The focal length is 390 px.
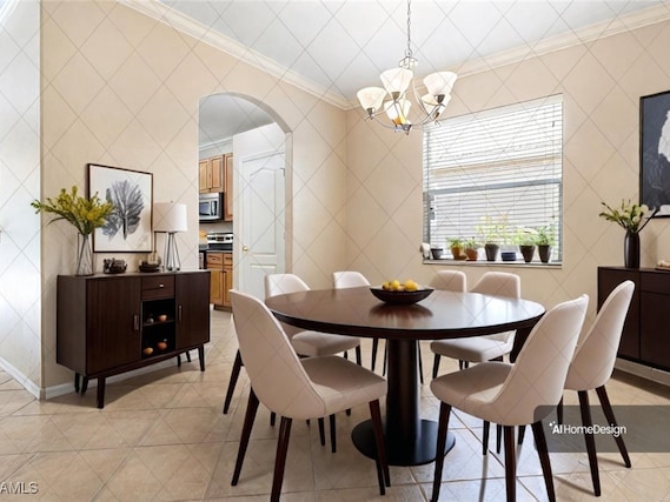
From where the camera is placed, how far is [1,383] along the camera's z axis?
2.77 metres

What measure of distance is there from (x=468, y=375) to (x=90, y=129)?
2.80 metres

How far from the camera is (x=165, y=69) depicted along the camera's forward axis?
9.98 ft

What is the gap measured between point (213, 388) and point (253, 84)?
2800 millimetres

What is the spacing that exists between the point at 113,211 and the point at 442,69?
337 cm

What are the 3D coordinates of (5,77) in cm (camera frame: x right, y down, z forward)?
(-243, -129, 284)

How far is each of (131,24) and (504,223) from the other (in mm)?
3613

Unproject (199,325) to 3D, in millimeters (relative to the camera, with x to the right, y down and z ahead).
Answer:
(-1059, 580, 3011)

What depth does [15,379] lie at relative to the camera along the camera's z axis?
2.84m

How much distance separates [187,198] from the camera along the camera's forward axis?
3.26m

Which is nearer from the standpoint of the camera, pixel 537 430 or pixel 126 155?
pixel 537 430

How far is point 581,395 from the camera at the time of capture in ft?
5.46

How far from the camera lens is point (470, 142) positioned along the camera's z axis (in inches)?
158

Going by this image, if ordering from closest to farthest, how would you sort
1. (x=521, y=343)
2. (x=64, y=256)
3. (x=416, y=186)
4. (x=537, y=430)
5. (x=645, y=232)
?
(x=537, y=430), (x=521, y=343), (x=64, y=256), (x=645, y=232), (x=416, y=186)

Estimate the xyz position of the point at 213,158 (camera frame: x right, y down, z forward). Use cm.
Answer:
(-195, -149, 618)

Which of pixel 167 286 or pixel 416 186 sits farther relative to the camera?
pixel 416 186

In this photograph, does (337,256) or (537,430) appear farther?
(337,256)

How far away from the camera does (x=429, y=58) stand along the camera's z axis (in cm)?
377

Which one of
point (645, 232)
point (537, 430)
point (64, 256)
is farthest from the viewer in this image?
point (645, 232)

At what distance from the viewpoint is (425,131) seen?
168 inches

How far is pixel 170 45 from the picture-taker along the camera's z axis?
307 centimetres

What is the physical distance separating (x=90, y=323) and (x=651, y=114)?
4225 mm

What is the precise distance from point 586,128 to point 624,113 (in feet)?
0.87
